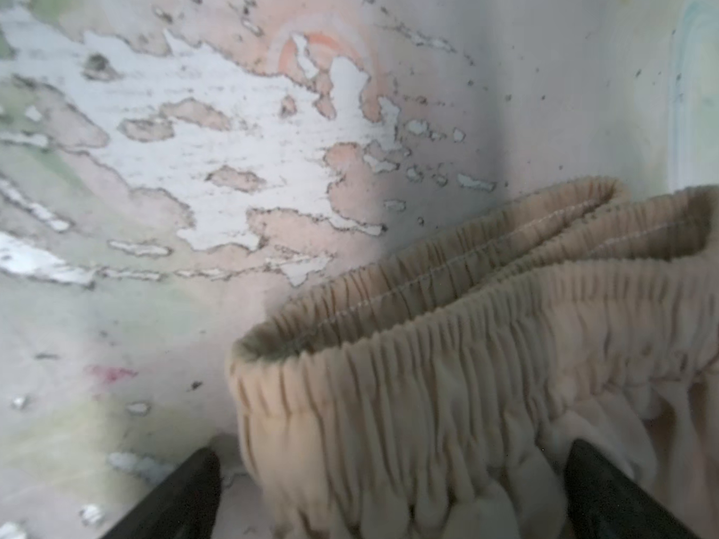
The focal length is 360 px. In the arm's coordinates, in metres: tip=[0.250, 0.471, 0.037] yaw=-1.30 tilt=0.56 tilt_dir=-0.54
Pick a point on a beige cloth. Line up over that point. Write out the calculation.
Beige cloth: at (596, 317)
Where the gripper would land: (381, 462)
Error right in the image ≈ 0.051 m
Error up in the image ≈ 0.036 m
Image right, in the arm's axes = (cos(yaw), sin(yaw)) = (cos(-1.30), sin(-1.30)) = (0.267, -0.964)
Image up, in the arm's axes = (-sin(yaw), cos(yaw)) = (0.964, 0.267)
Move = error right × image right + error up × image up = 0.051 × (0.267, -0.964) + 0.036 × (0.964, 0.267) = (0.048, -0.040) m
Goal = tip + move = (0.250, 0.471) + (0.048, -0.040) = (0.298, 0.431) m
Length of the move = √(0.048² + (-0.040)²) = 0.062 m
Lined up to begin with (within 0.02 m)? 0.062 ≥ 0.02, so no
